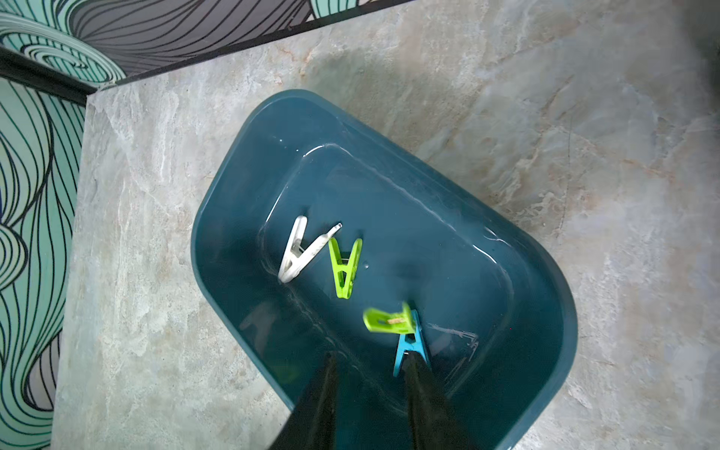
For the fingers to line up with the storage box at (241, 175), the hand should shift 11 cm to the left.
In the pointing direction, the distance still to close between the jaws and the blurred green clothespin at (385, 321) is 8 cm.
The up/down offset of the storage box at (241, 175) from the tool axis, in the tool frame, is 2 cm up.
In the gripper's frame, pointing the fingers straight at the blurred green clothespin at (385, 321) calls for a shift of 2 cm to the right and 7 cm down.
